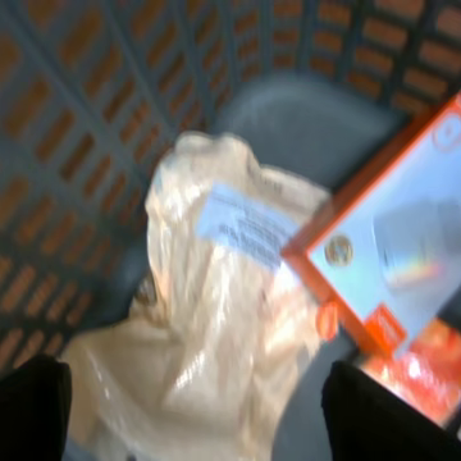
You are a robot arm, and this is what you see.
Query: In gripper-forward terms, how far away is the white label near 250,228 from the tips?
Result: About 14.6cm.
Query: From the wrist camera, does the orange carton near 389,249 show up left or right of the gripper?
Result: Easy: right.
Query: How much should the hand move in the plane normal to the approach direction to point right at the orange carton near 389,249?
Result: It's 10.3cm to the right and 3.2cm down.
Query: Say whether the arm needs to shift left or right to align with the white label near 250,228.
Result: For the white label near 250,228, it's right.
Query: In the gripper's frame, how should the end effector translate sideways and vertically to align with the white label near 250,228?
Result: Move the gripper 3.3cm to the right and 3.2cm down.
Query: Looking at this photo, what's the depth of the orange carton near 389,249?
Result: Roughly 21.8cm from the viewpoint.
